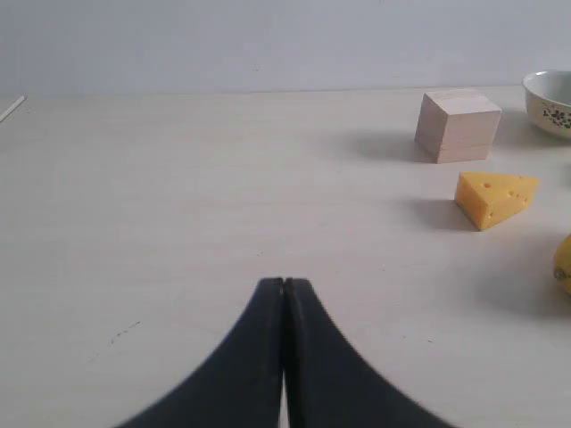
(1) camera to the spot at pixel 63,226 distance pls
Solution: Depth: 0.423 m.
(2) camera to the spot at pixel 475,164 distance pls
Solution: Depth: 0.488 m.
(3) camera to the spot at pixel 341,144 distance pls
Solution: Depth: 0.536 m.
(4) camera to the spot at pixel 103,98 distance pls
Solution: Depth: 0.666 m.
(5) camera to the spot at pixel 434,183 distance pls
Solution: Depth: 0.456 m.
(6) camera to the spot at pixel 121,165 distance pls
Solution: Depth: 0.509 m.
